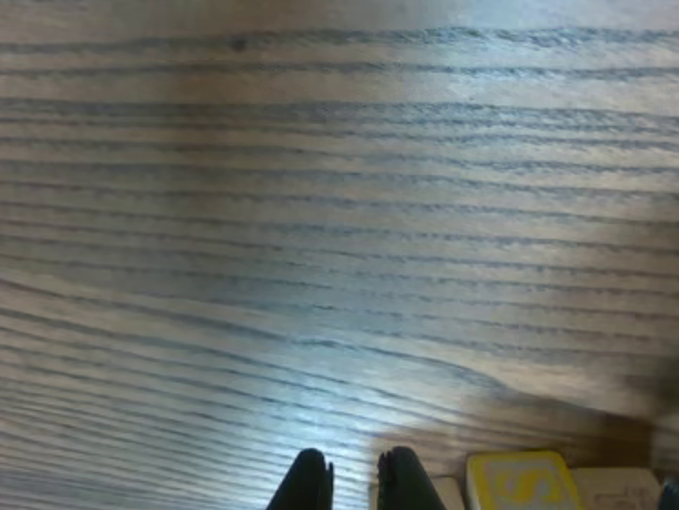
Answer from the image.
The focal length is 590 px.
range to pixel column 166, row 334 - 6.8 in.
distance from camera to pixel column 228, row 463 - 7.5 in.
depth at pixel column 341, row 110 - 5.9 in.
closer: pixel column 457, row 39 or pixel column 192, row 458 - Pixel column 457, row 39.
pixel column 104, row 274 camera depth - 6.5 in.
